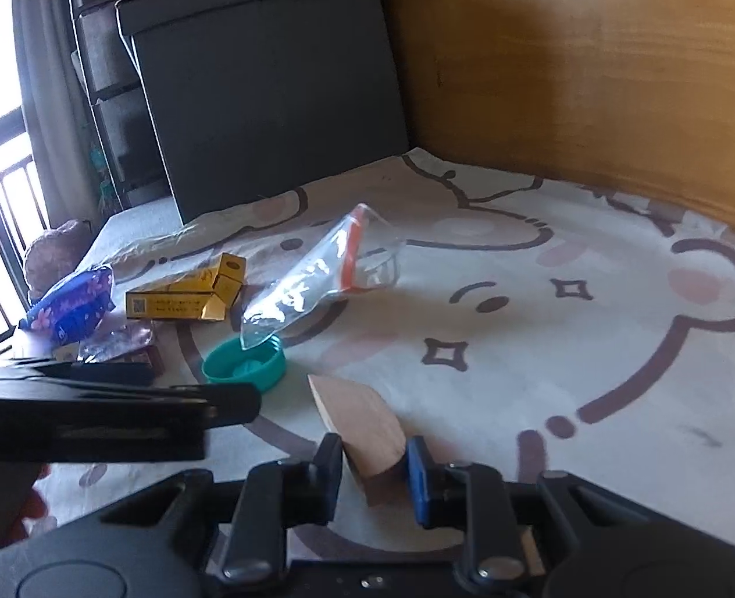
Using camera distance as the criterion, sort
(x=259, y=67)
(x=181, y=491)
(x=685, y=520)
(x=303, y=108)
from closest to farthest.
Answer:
(x=181, y=491) < (x=685, y=520) < (x=259, y=67) < (x=303, y=108)

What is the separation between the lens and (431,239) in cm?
37.9

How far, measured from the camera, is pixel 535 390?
190mm

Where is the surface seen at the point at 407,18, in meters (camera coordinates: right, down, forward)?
(0.054, -0.402, 0.524)

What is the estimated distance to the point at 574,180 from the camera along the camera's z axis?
1.310 ft

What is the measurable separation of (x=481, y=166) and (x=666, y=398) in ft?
1.387

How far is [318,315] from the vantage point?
296 mm

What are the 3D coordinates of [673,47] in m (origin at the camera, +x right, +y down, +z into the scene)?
(0.238, -0.208, 0.236)

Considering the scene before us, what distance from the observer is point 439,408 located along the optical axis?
19.5cm

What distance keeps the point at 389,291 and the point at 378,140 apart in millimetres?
378

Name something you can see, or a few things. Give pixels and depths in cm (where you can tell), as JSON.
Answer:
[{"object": "sheet", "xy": [571, 353], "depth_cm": 20.6}, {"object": "teal cap", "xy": [245, 369]}, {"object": "wedge", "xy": [362, 429], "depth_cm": 14.2}]

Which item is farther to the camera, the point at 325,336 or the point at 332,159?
the point at 332,159

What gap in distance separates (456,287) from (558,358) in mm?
102

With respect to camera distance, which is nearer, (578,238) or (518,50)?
(578,238)

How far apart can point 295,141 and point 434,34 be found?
23.8 cm

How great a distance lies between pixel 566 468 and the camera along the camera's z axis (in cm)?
14.7

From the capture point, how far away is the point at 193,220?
53.6 centimetres

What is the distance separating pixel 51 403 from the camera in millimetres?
111
